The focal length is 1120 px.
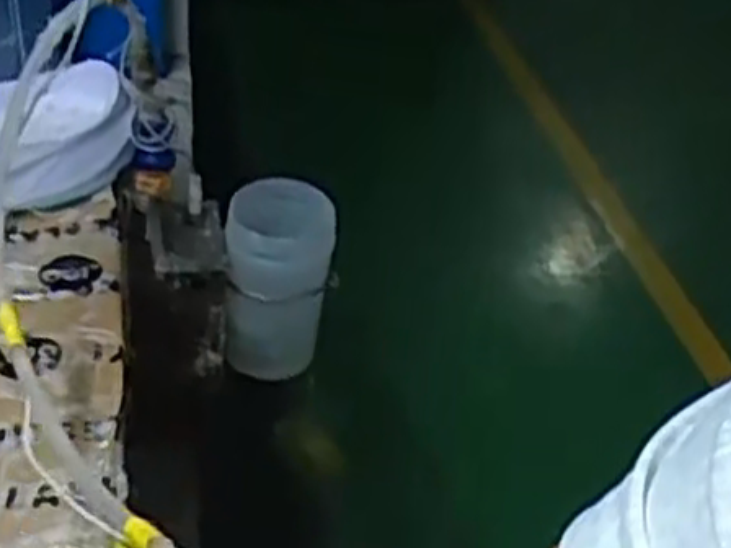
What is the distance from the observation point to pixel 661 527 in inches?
11.06

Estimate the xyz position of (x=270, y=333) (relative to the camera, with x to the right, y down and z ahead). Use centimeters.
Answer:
(-6.6, 4.1, 76.6)

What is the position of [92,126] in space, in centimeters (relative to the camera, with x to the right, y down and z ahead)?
(-16.0, -8.6, 64.8)

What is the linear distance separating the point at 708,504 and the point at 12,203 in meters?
0.45

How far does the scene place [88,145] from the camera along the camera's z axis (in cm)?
63.7

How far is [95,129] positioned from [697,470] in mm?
452

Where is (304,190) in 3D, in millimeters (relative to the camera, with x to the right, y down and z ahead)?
(-43, -58, 774)

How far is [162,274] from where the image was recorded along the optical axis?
2.316 feet

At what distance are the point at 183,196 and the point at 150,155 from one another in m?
0.10

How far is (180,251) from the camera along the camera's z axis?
28.28 inches

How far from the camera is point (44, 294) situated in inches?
22.55

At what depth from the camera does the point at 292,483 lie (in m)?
0.96

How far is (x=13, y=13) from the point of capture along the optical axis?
0.66m

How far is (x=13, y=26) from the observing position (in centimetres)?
65.7

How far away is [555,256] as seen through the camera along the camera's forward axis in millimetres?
2263
